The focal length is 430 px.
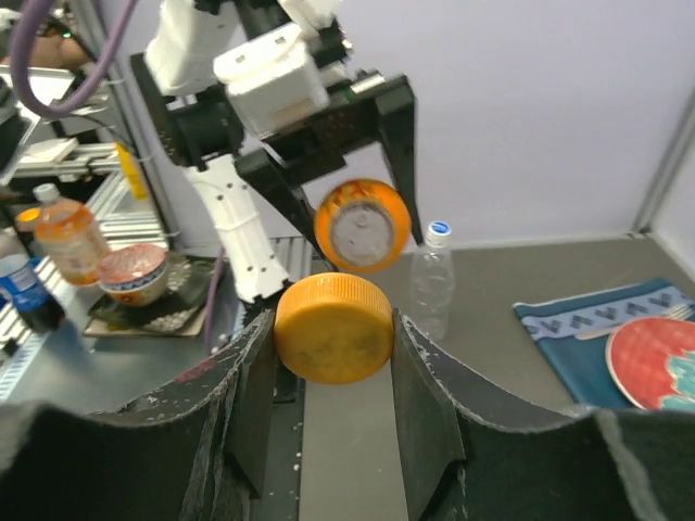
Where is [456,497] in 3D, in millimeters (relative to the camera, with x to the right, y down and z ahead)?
(17, 37, 67)

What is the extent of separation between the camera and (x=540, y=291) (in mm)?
773

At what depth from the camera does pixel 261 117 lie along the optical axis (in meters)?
0.192

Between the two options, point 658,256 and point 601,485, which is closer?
point 601,485

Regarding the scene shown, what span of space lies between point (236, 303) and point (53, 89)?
0.422 metres

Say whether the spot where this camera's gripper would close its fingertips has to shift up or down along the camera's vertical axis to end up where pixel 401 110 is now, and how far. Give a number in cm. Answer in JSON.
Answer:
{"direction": "up", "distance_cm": 10.5}

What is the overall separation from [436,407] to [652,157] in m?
0.982

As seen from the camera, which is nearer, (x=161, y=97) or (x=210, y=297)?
(x=161, y=97)

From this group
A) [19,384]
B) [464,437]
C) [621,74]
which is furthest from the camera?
[621,74]

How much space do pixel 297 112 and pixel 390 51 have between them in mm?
584

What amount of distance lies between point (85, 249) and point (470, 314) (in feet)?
2.360

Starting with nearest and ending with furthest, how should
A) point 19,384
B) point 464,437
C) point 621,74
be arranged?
point 464,437
point 19,384
point 621,74

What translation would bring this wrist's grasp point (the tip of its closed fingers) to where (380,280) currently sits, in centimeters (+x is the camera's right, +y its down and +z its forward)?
(6.8, 1.2, 67.2)

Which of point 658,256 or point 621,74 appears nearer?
point 621,74

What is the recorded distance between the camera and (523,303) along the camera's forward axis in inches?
29.31

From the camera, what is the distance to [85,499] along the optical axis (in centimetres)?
4.0

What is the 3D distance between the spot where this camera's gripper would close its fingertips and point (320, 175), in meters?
0.176

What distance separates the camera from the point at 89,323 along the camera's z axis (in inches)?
28.84

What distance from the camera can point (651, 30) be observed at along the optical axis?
0.685 m

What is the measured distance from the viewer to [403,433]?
118mm

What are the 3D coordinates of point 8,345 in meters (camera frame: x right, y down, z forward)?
(-0.573, 0.138, 0.710)

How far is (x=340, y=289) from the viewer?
13.1 centimetres

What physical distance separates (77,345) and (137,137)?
14.92 inches

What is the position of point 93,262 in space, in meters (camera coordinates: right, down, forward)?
(-0.489, -0.004, 0.815)

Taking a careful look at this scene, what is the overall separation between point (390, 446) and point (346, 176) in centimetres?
50.5

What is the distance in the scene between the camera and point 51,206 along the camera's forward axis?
0.763m

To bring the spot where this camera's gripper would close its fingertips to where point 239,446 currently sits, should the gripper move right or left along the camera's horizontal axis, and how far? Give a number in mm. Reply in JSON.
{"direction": "left", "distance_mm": 18}
